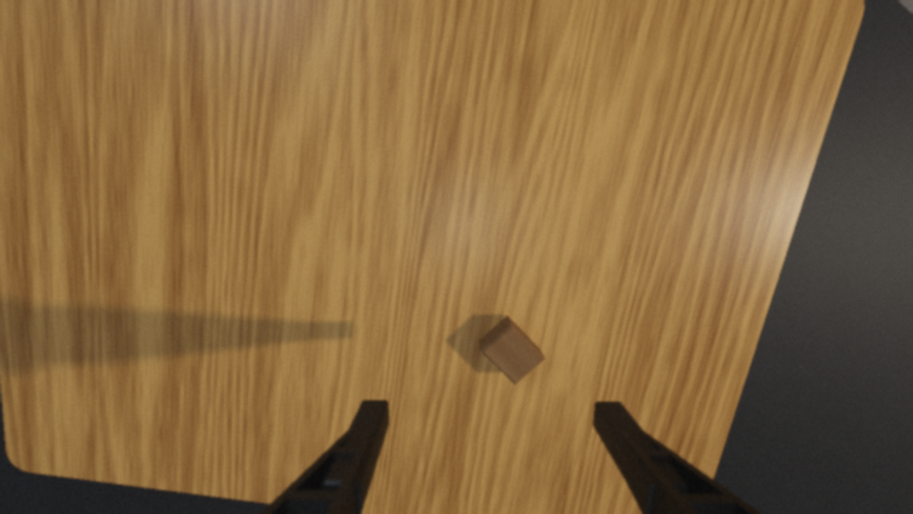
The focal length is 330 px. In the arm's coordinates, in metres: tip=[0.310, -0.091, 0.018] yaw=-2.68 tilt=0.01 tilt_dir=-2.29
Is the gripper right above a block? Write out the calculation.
Block: pixel (511, 350)
Where the gripper would land: (476, 327)
Error right in the picture ≈ 0.015 m
Error up in the picture ≈ -0.005 m
Picture right, in the arm's axes = (cos(yaw), sin(yaw)) = (cos(-2.68), sin(-2.68)) = (-0.895, -0.445)
Picture up, in the arm's axes = (-sin(yaw), cos(yaw)) = (0.445, -0.895)
Move = error right × picture right + error up × picture up = 0.015 × (-0.895, -0.445) + (-0.005) × (0.445, -0.895) = (-0.016, -0.002) m
Target = tip + move = (0.310, -0.091) + (-0.016, -0.002) = (0.294, -0.093) m
Distance to move = √((-0.016)² + (-0.002)²) = 0.016 m
Lined up (within 0.02 m)? 0.016 < 0.02, so yes
